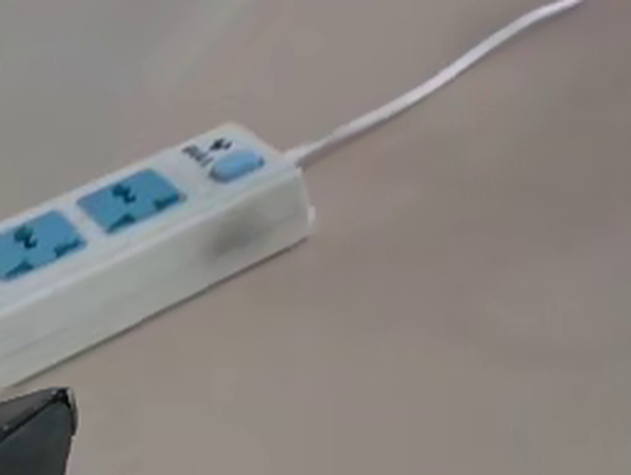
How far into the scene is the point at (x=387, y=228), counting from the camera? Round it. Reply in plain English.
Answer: The camera is 0.40 m from the point at (x=387, y=228).
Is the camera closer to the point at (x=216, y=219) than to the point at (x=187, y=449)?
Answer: No.
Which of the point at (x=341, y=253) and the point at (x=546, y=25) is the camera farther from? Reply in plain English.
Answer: The point at (x=546, y=25) is further.
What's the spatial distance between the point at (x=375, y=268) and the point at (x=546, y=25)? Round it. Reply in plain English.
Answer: They're about 0.22 m apart.
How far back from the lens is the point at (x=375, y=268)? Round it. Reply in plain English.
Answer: Estimated at 0.38 m.
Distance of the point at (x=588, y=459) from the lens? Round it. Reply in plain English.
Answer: Approximately 0.28 m.
